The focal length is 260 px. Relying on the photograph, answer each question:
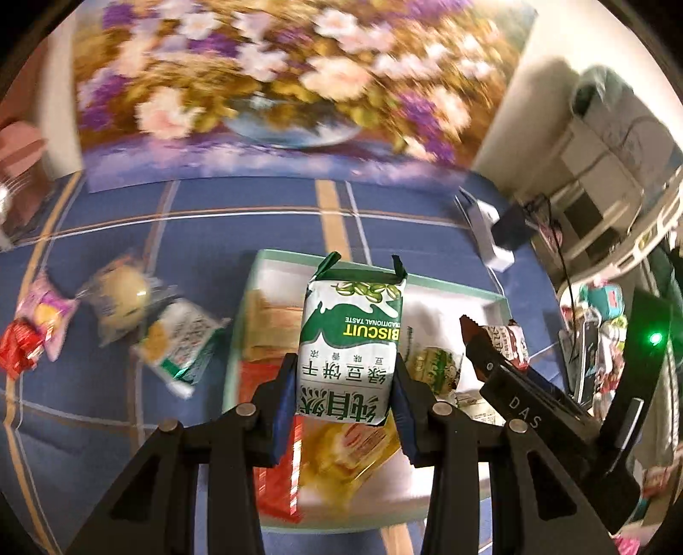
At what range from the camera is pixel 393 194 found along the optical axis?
14.14 inches

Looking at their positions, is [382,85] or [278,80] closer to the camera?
[278,80]

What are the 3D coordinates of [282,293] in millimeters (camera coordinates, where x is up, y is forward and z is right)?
(-1, 240, -54)

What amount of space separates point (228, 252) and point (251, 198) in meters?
0.083

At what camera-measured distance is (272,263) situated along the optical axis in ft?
0.776

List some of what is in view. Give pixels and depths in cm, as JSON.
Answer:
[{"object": "blue checked bench", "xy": [214, 231], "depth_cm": 25.7}, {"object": "green-and-white biscuit packet", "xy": [352, 342], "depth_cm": 10.1}]

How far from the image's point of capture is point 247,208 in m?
0.282

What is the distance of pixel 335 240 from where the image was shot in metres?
0.291

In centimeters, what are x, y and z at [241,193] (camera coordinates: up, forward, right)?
(12.3, 29.0, -12.2)

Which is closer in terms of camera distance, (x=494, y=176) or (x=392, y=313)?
(x=392, y=313)

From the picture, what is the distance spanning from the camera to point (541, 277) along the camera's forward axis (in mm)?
386

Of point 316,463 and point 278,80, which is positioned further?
point 278,80

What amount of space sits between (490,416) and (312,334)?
226 millimetres

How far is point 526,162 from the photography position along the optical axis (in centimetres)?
43.8

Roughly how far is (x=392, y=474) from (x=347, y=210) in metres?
0.297

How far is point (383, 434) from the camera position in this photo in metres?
0.162

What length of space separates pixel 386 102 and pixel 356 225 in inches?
6.51

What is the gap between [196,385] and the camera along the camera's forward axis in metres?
0.186
